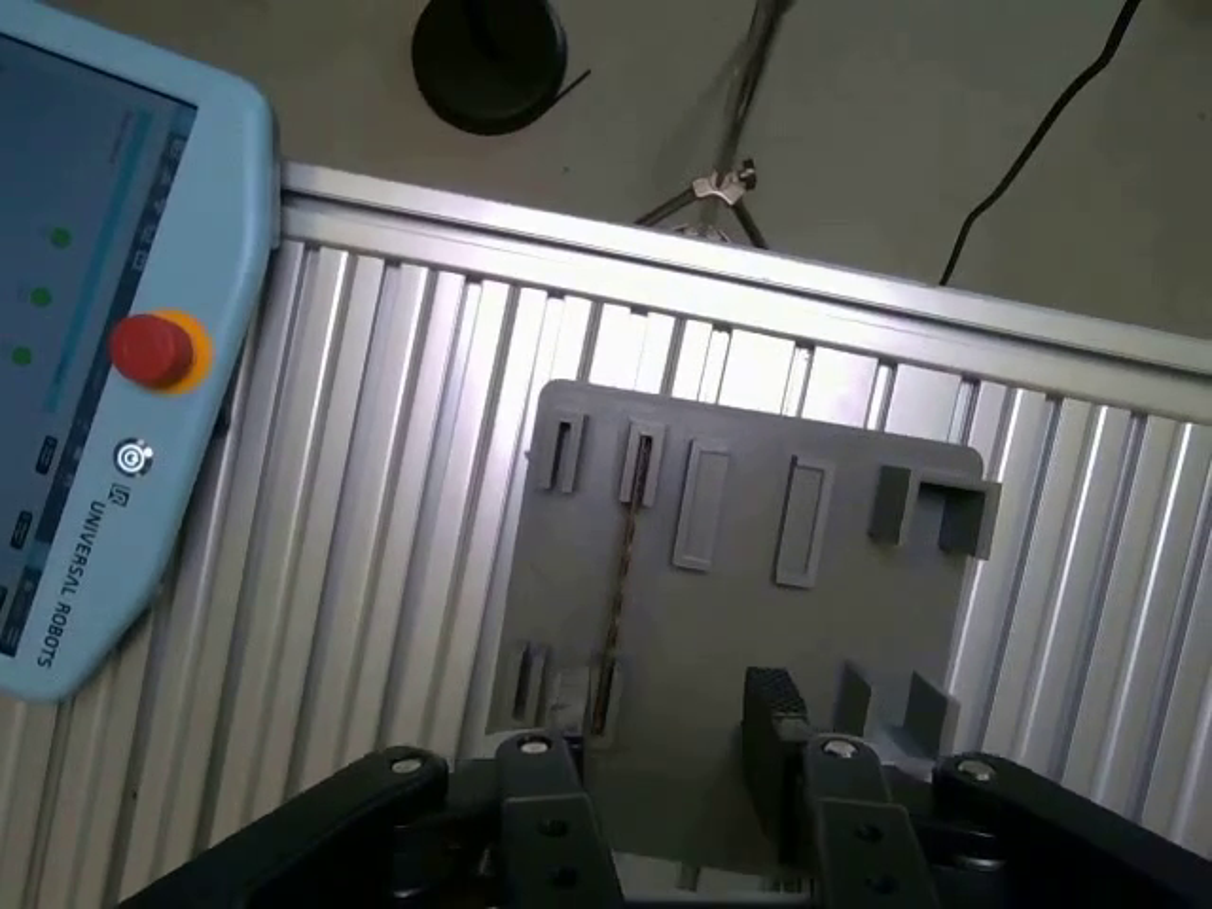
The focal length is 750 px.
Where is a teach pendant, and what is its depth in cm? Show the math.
Location: (95, 322)
Edges: (140, 40), (140, 616)
Span in pixels = 616 - 40 = 576 px
Physical span ≈ 25.2 cm
Depth = focal length × physical span / span in pixels = 750 × 25.2 / 576 = 32.8 cm
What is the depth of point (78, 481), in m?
0.327
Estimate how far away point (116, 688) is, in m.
0.364
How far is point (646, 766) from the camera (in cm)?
35.2
